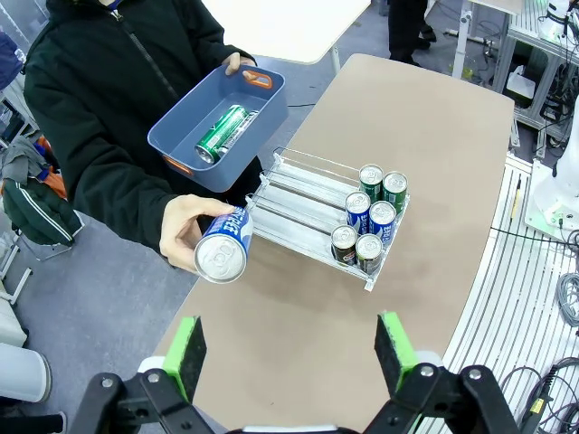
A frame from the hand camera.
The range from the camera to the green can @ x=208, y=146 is 61 centimetres.
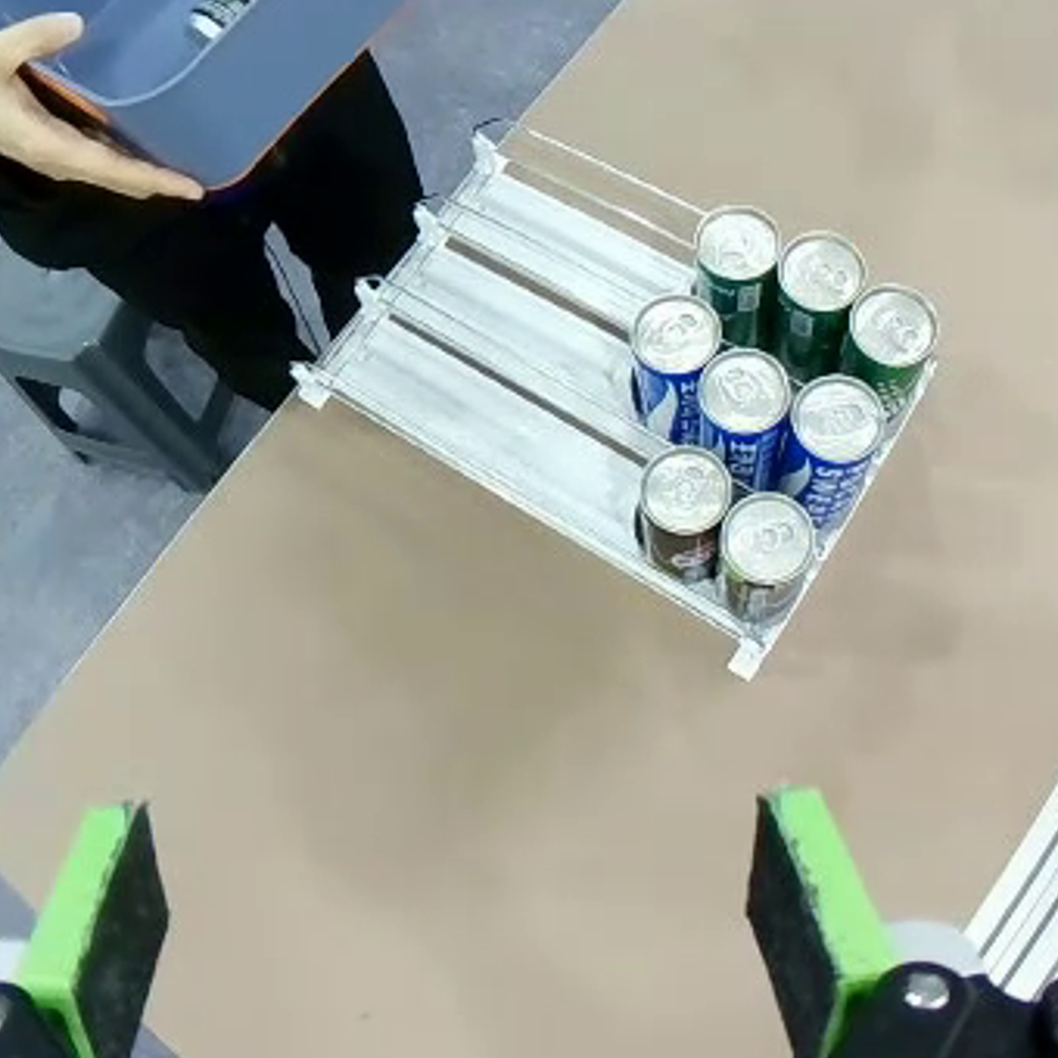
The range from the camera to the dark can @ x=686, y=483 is 61 centimetres.
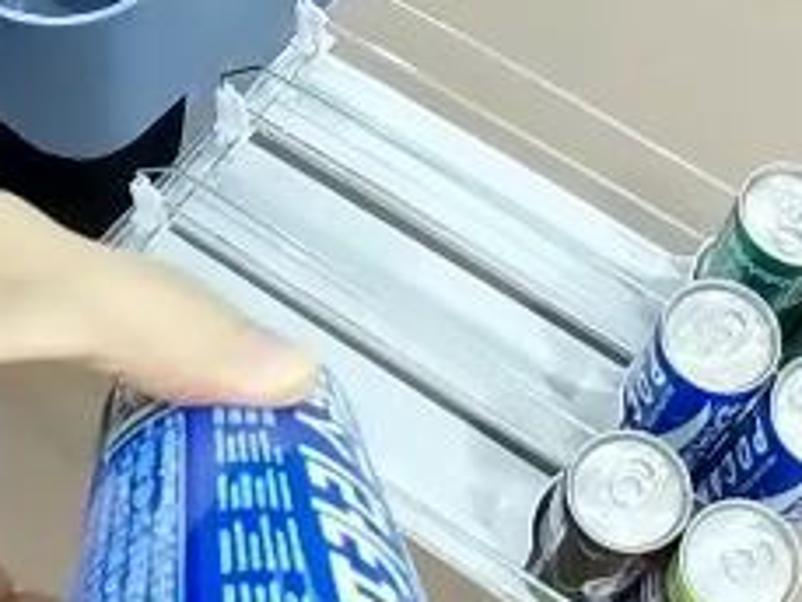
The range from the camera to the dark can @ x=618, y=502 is 49 centimetres.
